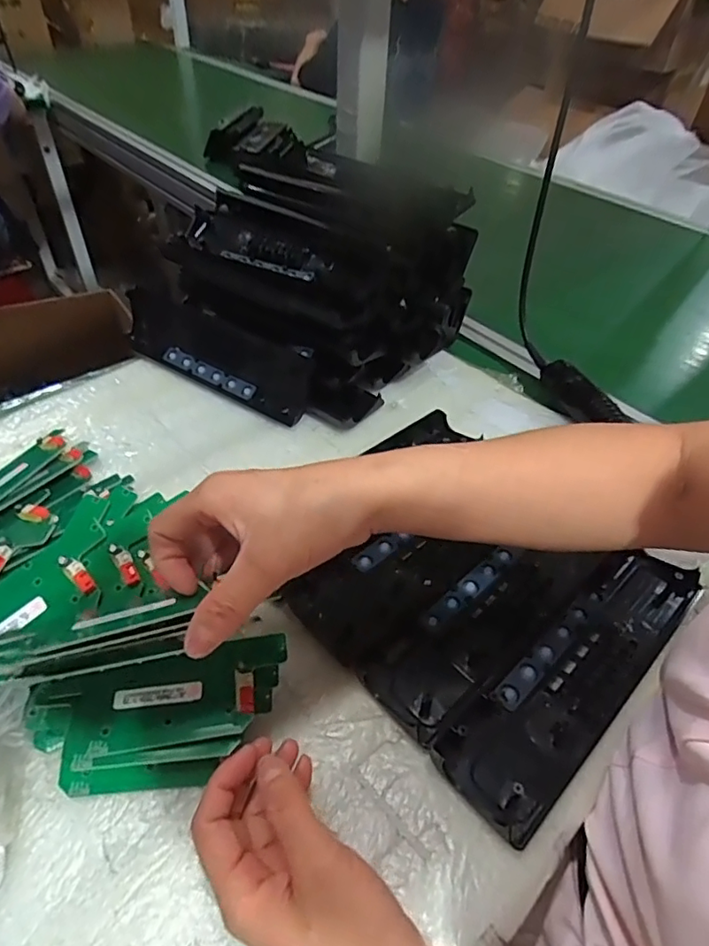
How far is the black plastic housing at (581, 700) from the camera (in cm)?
37.0
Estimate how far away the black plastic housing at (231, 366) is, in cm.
57.7
